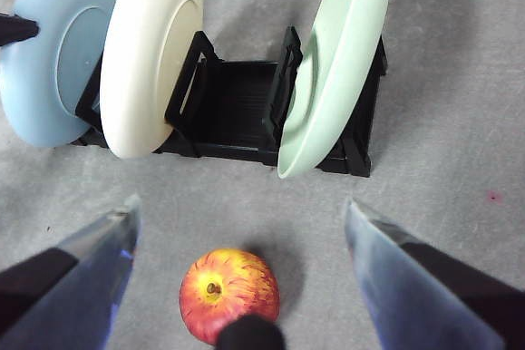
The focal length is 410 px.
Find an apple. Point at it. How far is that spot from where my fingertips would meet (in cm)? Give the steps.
Where the fingertips would meet: pixel (243, 209), depth ≈ 13.4 cm
Apple: pixel (229, 284), depth ≈ 29.1 cm
Forward = object depth - fingertip depth = 29.1 - 13.4 = 15.7 cm
Right of the fingertips ≈ -1.0 cm
Down from the fingertips ≈ 8.3 cm
Distance = √(forward² + right² + down²) = √(15.7² + (-1.0)² + 8.3²) = 17.8 cm
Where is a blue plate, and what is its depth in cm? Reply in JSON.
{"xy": [46, 69], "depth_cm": 37.0}
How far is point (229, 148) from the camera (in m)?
0.400
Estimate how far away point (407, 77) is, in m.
0.383
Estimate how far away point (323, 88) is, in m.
0.233
